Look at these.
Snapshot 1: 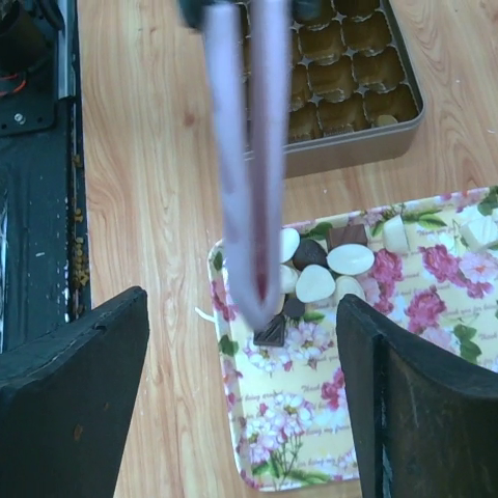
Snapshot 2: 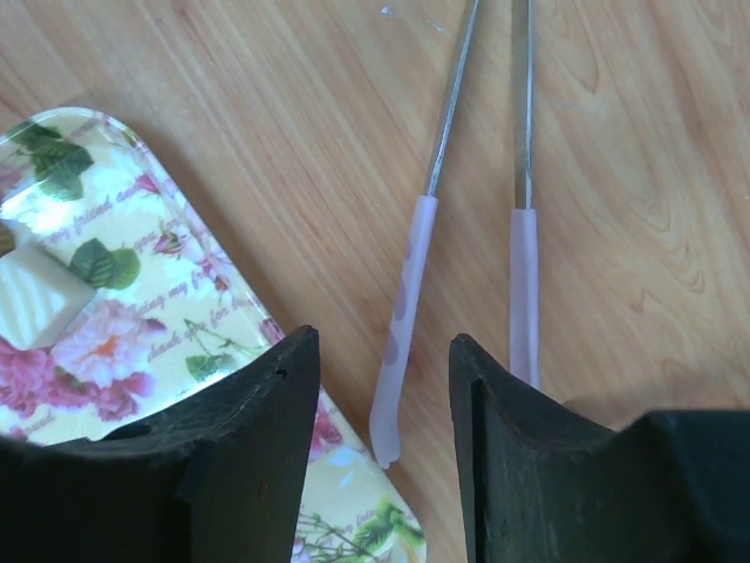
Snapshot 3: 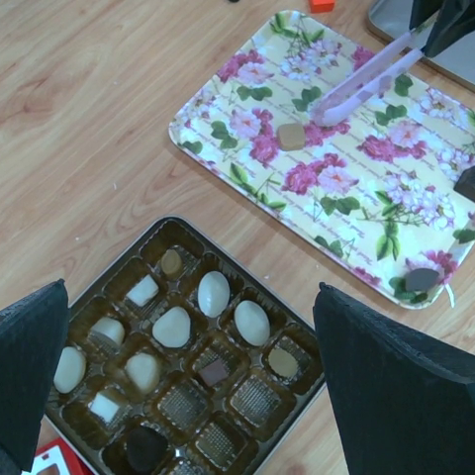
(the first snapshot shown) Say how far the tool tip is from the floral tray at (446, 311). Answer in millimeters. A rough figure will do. 291 millimetres
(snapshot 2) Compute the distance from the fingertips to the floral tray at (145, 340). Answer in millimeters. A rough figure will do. 92 millimetres
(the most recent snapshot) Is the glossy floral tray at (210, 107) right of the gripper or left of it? right
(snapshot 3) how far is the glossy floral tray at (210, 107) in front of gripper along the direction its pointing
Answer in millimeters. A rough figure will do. 313 millimetres
